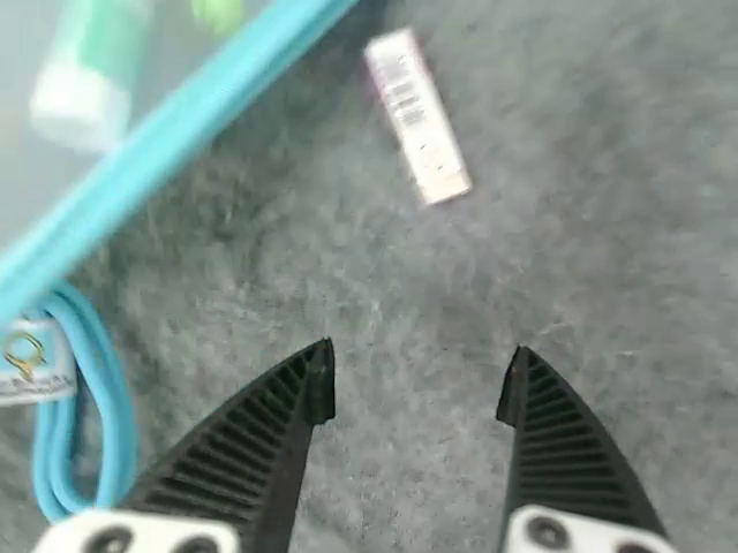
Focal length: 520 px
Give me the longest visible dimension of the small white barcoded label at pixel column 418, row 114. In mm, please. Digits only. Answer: 62
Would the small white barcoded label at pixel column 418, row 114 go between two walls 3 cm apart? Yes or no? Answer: Yes
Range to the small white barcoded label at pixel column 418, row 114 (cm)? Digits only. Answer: 18.6
